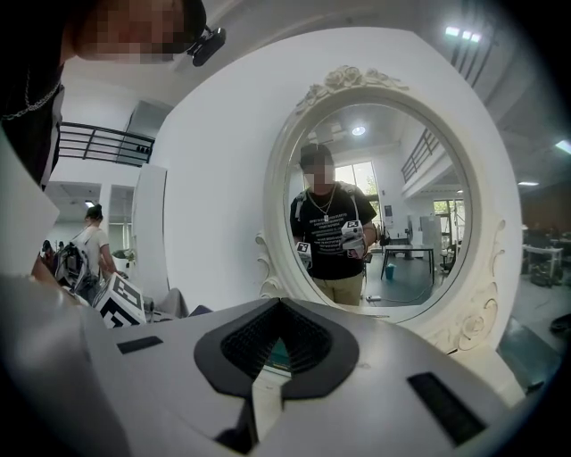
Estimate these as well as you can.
The distance from the camera to point (293, 148) comes out to 32.8 cm.
The straight-line distance between point (232, 203) and point (248, 110) is 39.8 cm.
Relative to the camera, point (175, 211) sits at a depth of 80.6 cm.
